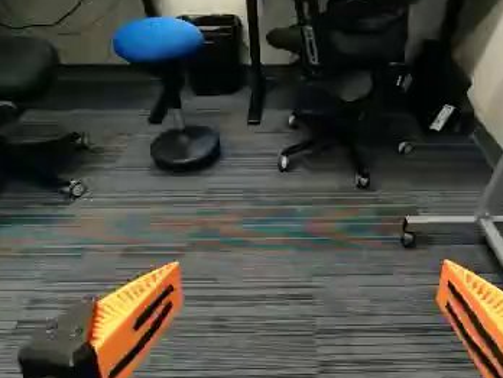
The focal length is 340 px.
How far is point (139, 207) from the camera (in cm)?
145.5
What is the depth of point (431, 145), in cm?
180.4
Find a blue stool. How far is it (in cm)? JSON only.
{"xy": [159, 44], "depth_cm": 123.4}
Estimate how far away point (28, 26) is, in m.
2.123
